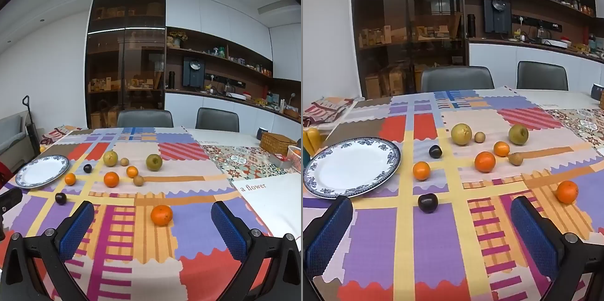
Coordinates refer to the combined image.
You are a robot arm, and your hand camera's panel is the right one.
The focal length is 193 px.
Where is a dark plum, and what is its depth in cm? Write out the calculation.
Position in the image: (427, 203)
Endpoints: (417, 205), (438, 201)
Span in pixels = sqrt((438 - 417)^2 + (205 - 201)^2) = 21 px
True span ≈ 3.0 cm
Depth = focal length * true span / span in pixels = 193 * 3.0 / 21 = 27.6 cm
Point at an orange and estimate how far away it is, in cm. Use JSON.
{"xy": [567, 191], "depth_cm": 24.2}
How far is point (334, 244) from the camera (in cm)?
7.7
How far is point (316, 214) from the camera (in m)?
0.268
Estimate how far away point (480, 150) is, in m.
0.415
